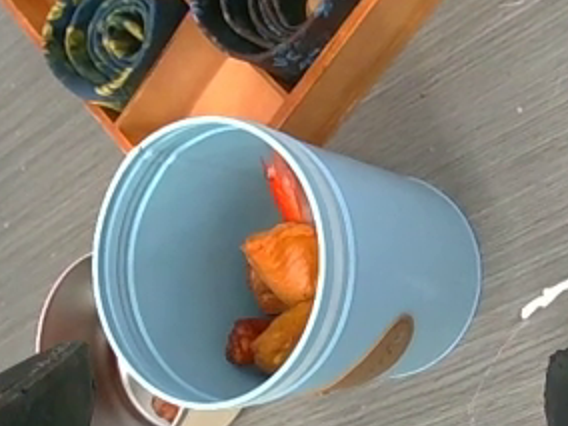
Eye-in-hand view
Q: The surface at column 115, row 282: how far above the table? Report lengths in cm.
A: It's 14.7 centimeters up.
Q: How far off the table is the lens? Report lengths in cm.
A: It's 37.6 centimeters up.
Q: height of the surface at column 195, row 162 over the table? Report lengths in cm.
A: It's 13.0 centimeters up.
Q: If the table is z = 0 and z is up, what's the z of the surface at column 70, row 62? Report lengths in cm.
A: Its height is 4.8 centimeters.
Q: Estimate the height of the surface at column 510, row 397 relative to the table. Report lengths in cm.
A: Its height is 0.0 centimeters.
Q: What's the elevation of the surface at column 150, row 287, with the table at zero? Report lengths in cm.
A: It's 13.0 centimeters up.
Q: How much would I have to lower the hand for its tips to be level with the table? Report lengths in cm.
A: The drop is 24.6 centimeters.
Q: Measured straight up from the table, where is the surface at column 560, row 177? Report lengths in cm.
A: It's 0.0 centimeters up.
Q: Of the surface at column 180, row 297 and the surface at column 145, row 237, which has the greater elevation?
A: The surface at column 145, row 237 is higher.
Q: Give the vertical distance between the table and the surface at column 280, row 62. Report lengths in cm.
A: Its height is 5.9 centimeters.
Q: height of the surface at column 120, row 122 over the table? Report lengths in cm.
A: It's 4.7 centimeters up.
